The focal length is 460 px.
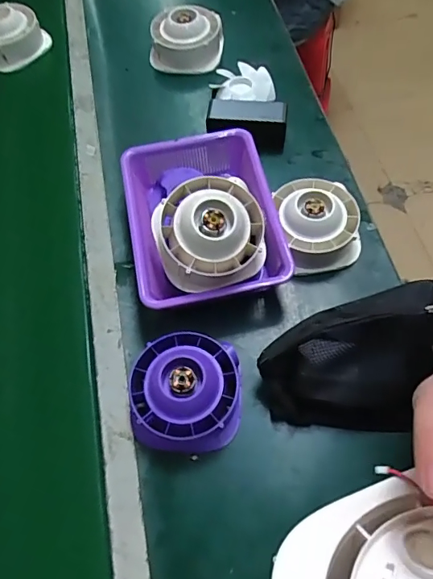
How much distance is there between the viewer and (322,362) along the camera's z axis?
535 mm

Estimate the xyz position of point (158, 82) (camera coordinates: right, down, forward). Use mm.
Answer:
(-107, -384, 863)

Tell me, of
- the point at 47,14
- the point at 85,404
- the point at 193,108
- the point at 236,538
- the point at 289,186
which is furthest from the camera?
the point at 47,14

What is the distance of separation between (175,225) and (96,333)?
189 mm

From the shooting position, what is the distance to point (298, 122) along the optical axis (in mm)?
766

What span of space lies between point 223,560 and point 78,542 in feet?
0.59

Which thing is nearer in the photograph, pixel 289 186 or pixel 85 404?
pixel 85 404

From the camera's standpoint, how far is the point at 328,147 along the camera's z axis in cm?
75.9

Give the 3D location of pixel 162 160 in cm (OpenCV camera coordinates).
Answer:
(-8.1, -19.5, 70.1)

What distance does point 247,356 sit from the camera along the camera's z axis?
0.61m

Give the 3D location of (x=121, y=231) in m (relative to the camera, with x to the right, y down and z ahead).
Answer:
(-0.144, -0.088, 0.701)

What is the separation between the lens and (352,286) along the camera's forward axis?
65.2 cm

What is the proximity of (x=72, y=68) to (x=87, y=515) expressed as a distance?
2.552ft

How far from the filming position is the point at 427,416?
177 mm

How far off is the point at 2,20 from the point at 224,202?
0.66m

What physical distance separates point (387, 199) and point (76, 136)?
1194 mm

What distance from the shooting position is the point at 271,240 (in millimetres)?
624

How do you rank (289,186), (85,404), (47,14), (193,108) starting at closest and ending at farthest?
(85,404)
(289,186)
(193,108)
(47,14)

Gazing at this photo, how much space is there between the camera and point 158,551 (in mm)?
508

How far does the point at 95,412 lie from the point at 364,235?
0.44 metres

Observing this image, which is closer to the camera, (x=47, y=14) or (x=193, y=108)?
(x=193, y=108)

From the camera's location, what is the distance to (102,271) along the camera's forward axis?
2.209 ft
